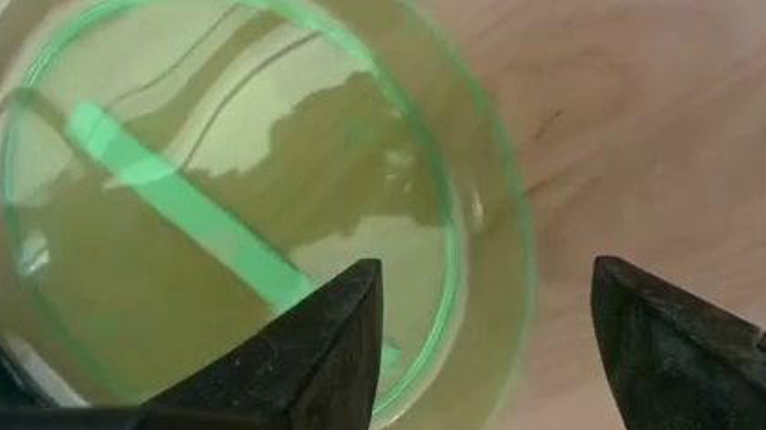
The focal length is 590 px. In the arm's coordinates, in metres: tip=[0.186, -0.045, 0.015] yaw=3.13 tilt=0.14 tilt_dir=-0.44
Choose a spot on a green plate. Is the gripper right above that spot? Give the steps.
Green plate: at (203, 183)
Going straight down, the gripper lands at: (495, 234)
Error right in the picture ≈ -0.071 m
Error up in the picture ≈ 0.010 m
Picture right, in the arm's axes = (cos(yaw), sin(yaw)) = (cos(3.13), sin(3.13)) = (-1.000, 0.012)
Picture up, in the arm's axes = (-sin(yaw), cos(yaw)) = (-0.012, -1.000)
Move = error right × picture right + error up × picture up = -0.071 × (-1.000, 0.012) + 0.010 × (-0.012, -1.000) = (0.071, -0.011) m
Goal = tip + move = (0.186, -0.045) + (0.071, -0.011) = (0.257, -0.056) m
Length of the move = √(0.071² + (-0.011)²) = 0.072 m
Lined up (within 0.02 m)? 0.072 ≥ 0.02, so no
